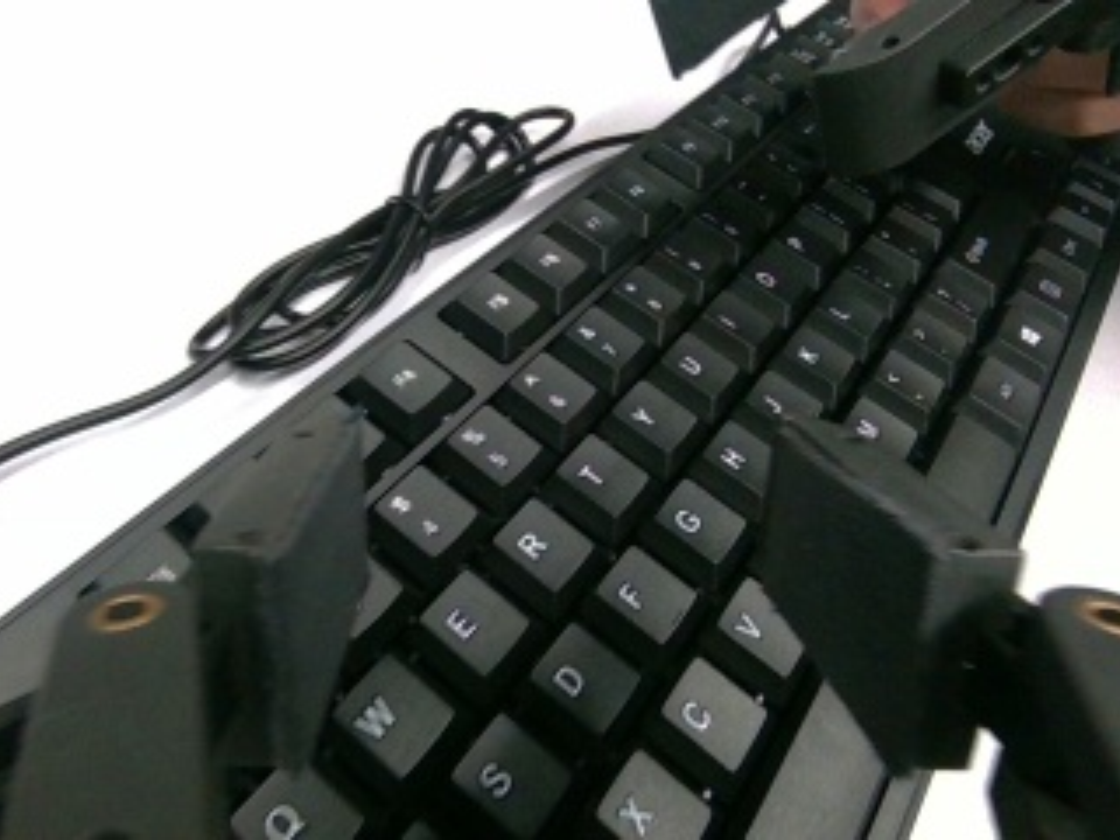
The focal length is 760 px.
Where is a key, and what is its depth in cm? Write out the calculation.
Pixel: (582, 561)
Opposite edges: (506, 529), (579, 589)
Apparent size = √((579 − 506)² + (589 − 529)²) = 94 px
Real size ≈ 1.6 cm
Depth = focal length × real size ÷ apparent size = 760 × 1.6 ÷ 94 = 12.9 cm
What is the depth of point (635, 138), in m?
0.240
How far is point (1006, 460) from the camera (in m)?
0.164
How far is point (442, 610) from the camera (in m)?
0.123
